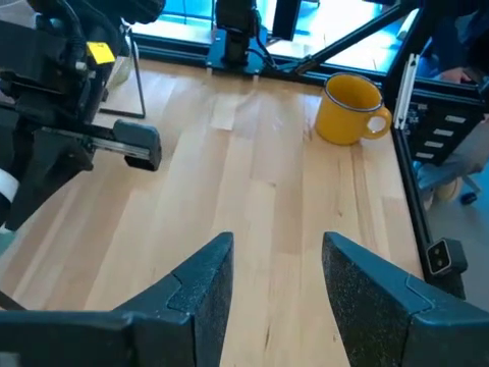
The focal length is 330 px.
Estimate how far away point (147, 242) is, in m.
0.491
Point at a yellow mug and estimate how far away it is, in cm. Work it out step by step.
Pixel: (346, 113)
Endpoints: (320, 103), (392, 121)
Span in pixels = √((392 - 320)² + (121 - 103)²) = 74 px
True span ≈ 13.7 cm
Distance = focal length × true span / span in pixels = 330 × 13.7 / 74 = 61.1 cm
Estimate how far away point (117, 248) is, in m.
0.480
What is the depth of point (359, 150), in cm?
65.8
